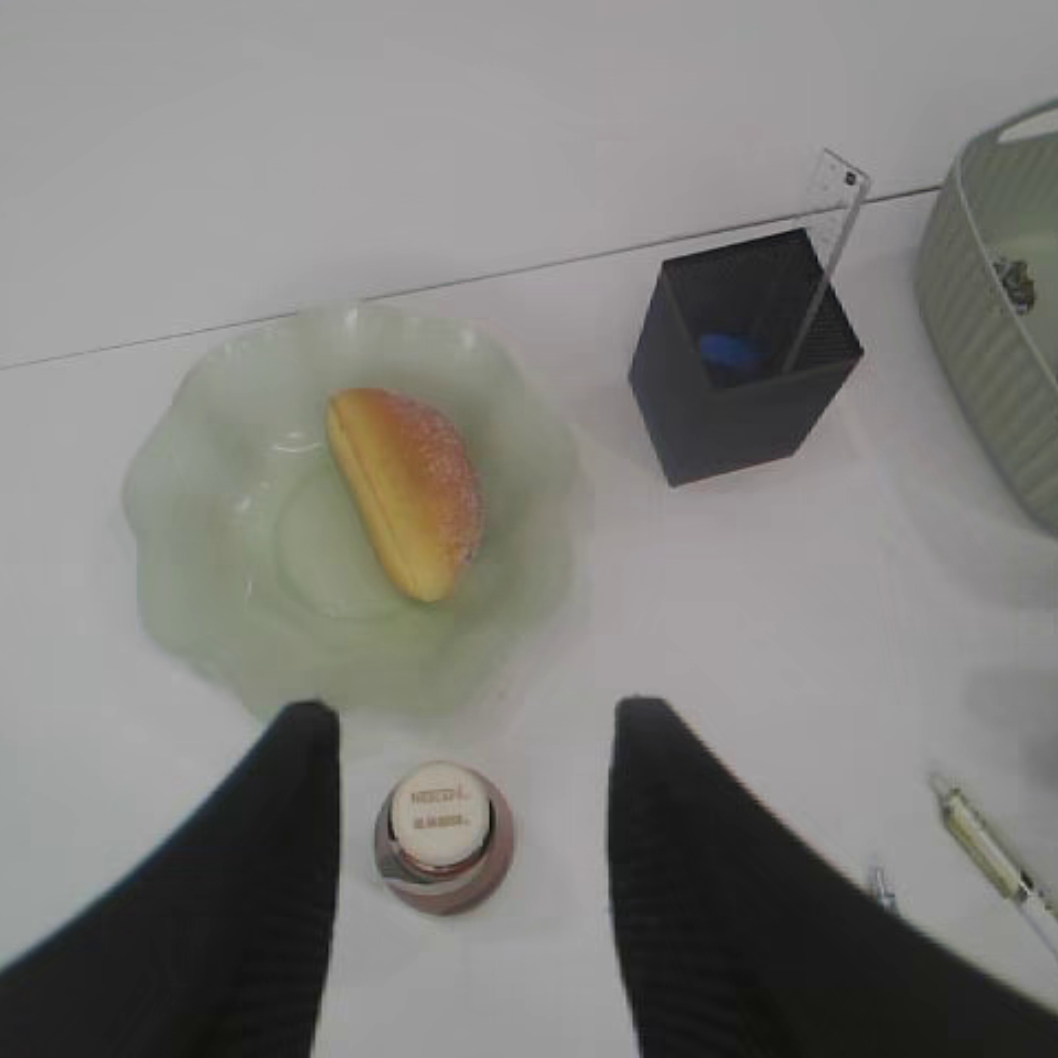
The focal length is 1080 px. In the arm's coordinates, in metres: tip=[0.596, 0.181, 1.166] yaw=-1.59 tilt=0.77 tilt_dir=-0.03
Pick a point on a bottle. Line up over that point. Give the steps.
Bottle: at (444, 834)
Where the gripper would land: (457, 905)
Error right in the image ≈ -0.005 m
Error up in the image ≈ 0.018 m
Image right, in the arm's axes = (cos(yaw), sin(yaw)) = (cos(-1.59), sin(-1.59)) = (-0.019, -1.000)
Image up, in the arm's axes = (-sin(yaw), cos(yaw)) = (1.000, -0.019)
Move = error right × image right + error up × image up = -0.005 × (-0.019, -1.000) + 0.018 × (1.000, -0.019) = (0.018, 0.005) m
New position = tip + move = (0.596, 0.181) + (0.018, 0.005) = (0.614, 0.186) m
Length of the move = √(0.018² + 0.005²) = 0.019 m
Lined up before the move (within 0.02 m)? 0.019 < 0.02, so yes
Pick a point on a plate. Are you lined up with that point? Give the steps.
Plate: at (201, 532)
Where the gripper would land: (457, 905)
Error right in the image ≈ -0.126 m
Error up in the image ≈ 0.172 m
Image right, in the arm's axes = (cos(yaw), sin(yaw)) = (cos(-1.59), sin(-1.59)) = (-0.019, -1.000)
Image up, in the arm's axes = (-sin(yaw), cos(yaw)) = (1.000, -0.019)
Move = error right × image right + error up × image up = -0.126 × (-0.019, -1.000) + 0.172 × (1.000, -0.019) = (0.174, 0.123) m
New position = tip + move = (0.596, 0.181) + (0.174, 0.123) = (0.770, 0.304) m
Length of the move = √(0.174² + 0.123²) = 0.213 m
Lined up (within 0.02 m)? 0.213 ≥ 0.02, so no
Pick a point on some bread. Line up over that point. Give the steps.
Bread: at (404, 492)
Where the gripper would land: (457, 905)
Error right in the image ≈ -0.025 m
Error up in the image ≈ 0.180 m
Image right, in the arm's axes = (cos(yaw), sin(yaw)) = (cos(-1.59), sin(-1.59)) = (-0.019, -1.000)
Image up, in the arm's axes = (-sin(yaw), cos(yaw)) = (1.000, -0.019)
Move = error right × image right + error up × image up = -0.025 × (-0.019, -1.000) + 0.180 × (1.000, -0.019) = (0.180, 0.022) m
New position = tip + move = (0.596, 0.181) + (0.180, 0.022) = (0.776, 0.203) m
Length of the move = √(0.180² + 0.022²) = 0.181 m
Lined up before the move (within 0.02 m)? 0.181 ≥ 0.02, so no
